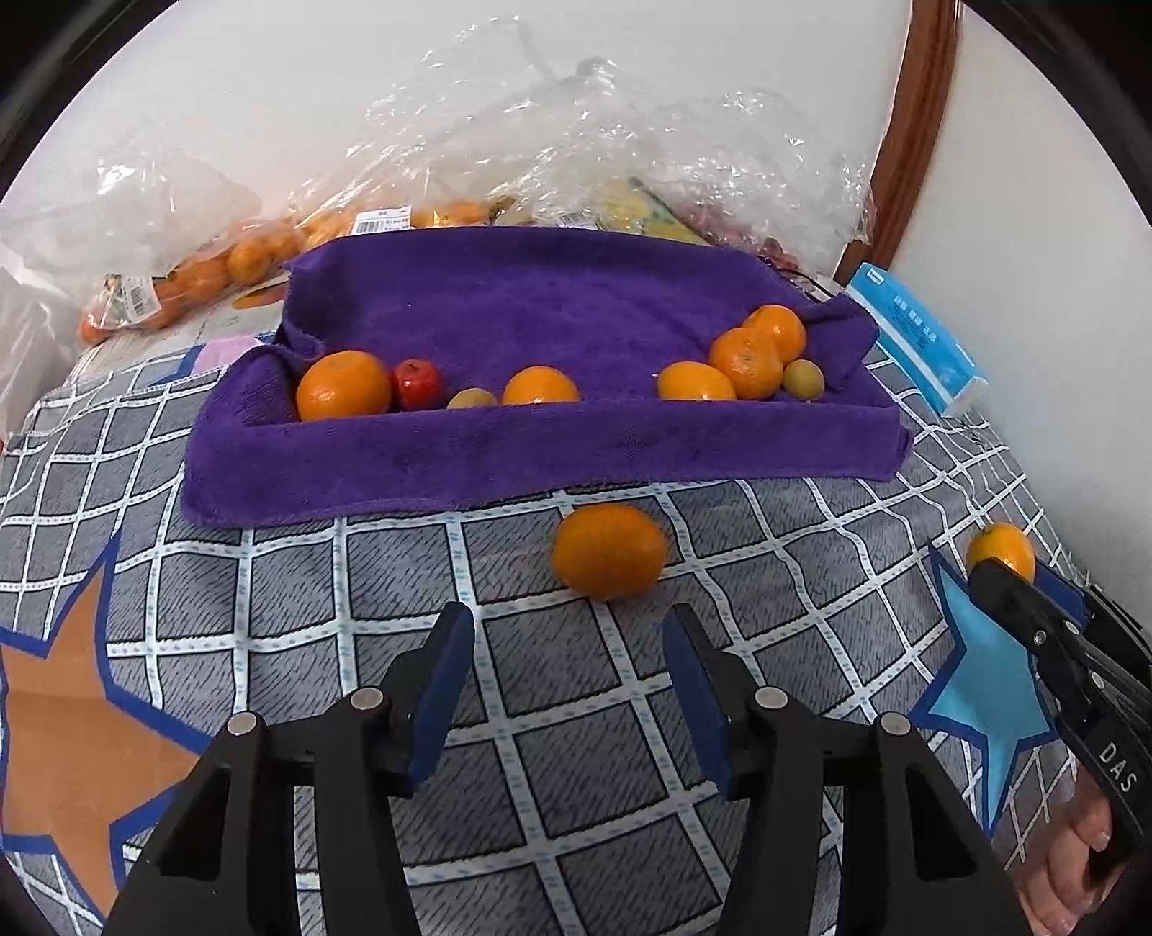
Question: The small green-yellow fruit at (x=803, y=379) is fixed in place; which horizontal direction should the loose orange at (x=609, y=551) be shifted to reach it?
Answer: right

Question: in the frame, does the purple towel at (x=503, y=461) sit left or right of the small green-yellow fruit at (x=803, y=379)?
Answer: left

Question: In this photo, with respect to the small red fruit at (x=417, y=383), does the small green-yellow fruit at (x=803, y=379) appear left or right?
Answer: right

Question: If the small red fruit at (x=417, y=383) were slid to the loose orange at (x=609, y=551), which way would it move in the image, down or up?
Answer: down

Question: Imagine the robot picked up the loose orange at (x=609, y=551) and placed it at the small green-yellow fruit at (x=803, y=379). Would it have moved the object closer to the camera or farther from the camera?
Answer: farther

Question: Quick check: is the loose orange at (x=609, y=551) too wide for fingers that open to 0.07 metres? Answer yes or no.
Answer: No

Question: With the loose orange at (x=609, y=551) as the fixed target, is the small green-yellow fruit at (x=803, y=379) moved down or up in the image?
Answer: down

